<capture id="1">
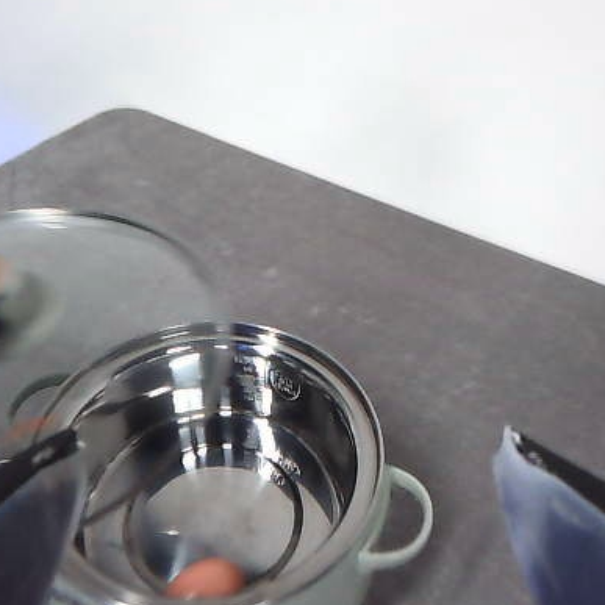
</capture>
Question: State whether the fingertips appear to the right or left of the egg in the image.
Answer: right

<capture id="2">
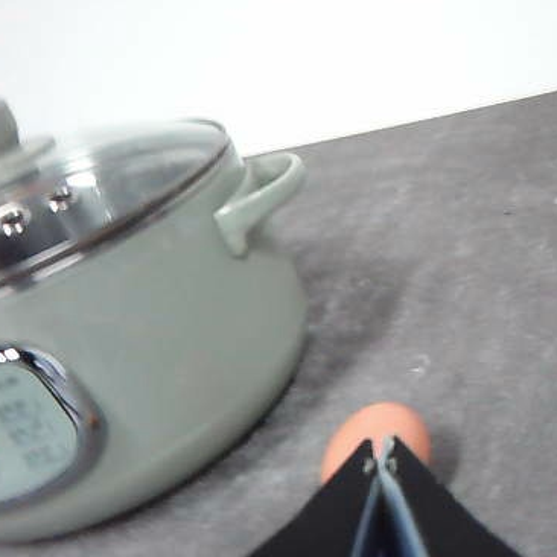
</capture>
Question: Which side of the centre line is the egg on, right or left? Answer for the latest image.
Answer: right

